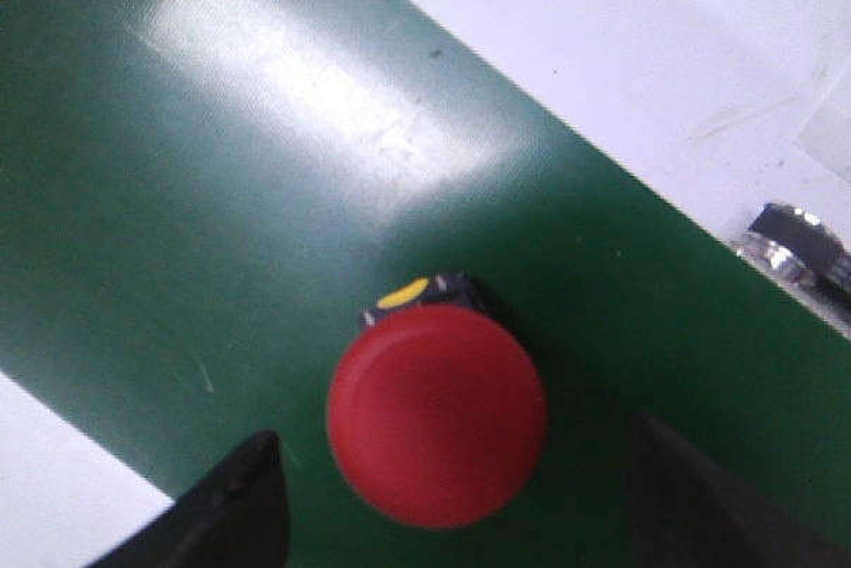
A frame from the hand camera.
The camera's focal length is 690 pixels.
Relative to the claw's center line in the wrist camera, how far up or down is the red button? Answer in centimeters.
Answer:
0.3 cm up.
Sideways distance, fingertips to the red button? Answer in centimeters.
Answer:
0.5 cm left.
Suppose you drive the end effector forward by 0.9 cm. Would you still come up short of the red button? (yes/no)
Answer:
Yes.
